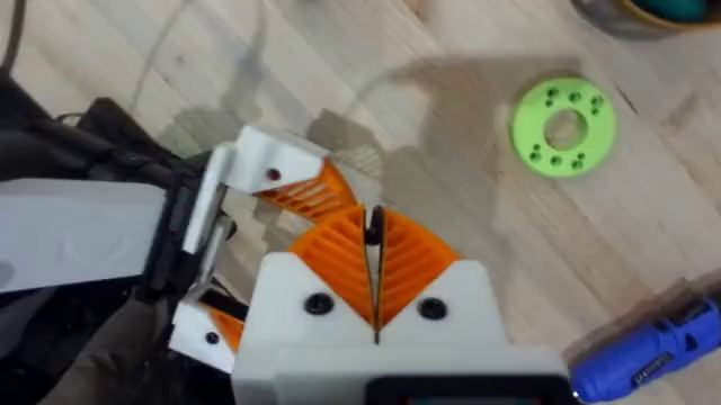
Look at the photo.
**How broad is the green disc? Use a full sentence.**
The real-world width of the green disc is close to 8.8 cm.

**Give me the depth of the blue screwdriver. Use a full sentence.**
The camera depth at the blue screwdriver is 38.8 cm.

